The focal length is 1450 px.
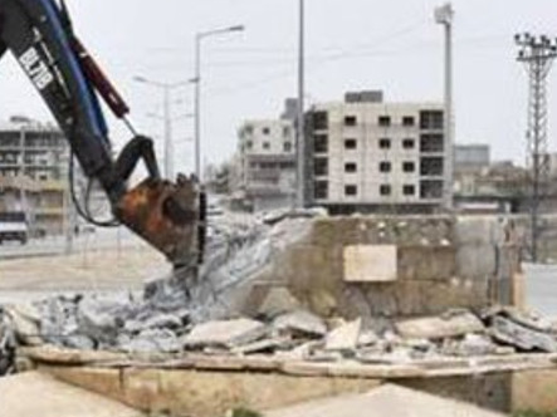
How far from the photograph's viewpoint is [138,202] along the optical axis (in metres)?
11.6

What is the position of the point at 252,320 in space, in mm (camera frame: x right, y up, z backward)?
(-206, -872, -11277)

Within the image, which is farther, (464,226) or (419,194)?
(419,194)

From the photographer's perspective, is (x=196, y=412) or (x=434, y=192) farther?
(x=434, y=192)

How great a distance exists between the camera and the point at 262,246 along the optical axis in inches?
466

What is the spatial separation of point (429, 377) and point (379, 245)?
2.14 m

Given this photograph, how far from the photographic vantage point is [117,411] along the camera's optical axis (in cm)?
986

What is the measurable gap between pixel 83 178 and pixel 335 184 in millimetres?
44758

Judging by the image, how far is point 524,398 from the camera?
10165 mm

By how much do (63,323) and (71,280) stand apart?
2342cm

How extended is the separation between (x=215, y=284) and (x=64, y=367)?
2051 millimetres

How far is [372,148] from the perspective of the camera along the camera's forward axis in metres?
57.8

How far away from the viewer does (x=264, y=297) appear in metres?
11.6

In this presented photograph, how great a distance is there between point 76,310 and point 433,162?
157 ft

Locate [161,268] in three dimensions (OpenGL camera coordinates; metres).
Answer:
(-3.15, -1.61, -39.05)

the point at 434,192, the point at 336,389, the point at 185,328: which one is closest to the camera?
the point at 336,389

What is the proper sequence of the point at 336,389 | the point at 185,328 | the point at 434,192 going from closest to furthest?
the point at 336,389
the point at 185,328
the point at 434,192

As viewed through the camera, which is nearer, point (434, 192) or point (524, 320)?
point (524, 320)

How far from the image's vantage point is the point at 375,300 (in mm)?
11713

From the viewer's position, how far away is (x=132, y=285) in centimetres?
3189

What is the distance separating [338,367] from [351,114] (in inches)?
1913

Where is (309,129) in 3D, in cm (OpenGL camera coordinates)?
(104, 266, -4972)

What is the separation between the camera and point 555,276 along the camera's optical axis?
1482 inches
